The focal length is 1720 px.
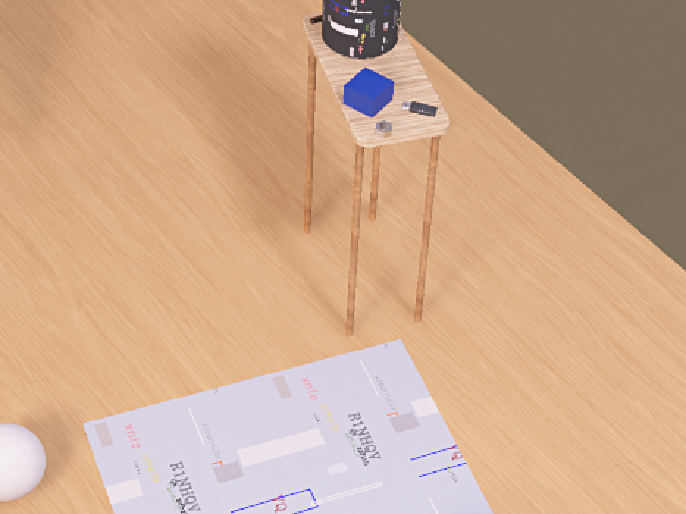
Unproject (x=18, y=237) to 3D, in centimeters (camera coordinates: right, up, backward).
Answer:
(-30.9, 1.9, -165.5)

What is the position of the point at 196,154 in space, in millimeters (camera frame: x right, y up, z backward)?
(-148, 103, -1745)

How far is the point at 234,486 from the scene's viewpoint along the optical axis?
145.8cm

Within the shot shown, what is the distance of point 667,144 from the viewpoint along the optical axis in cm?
292.1

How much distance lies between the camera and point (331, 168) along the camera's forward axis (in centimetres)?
173.9

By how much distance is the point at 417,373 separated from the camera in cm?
155.2

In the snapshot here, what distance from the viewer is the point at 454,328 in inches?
62.70

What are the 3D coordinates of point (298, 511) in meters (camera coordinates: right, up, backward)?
(-0.037, -0.213, -1.442)

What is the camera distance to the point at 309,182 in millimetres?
1624

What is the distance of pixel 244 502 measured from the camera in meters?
1.446

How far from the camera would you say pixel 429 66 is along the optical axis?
1857 millimetres

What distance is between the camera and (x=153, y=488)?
145.4 cm
